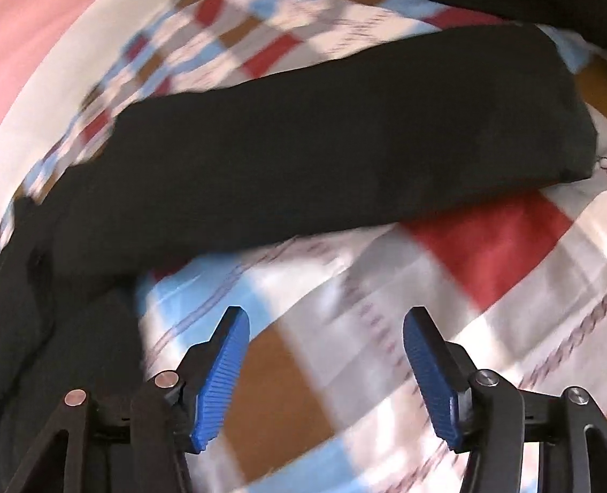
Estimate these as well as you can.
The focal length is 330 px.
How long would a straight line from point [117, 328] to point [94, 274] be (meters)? Approx. 0.042 m.
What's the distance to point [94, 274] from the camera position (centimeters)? Approx. 20.2 cm.
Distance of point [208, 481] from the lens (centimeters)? Approx. 15.6 cm.
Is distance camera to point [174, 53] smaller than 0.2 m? Nope.
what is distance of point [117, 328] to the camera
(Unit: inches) Approx. 8.2 in.
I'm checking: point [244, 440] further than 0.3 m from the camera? Nope.
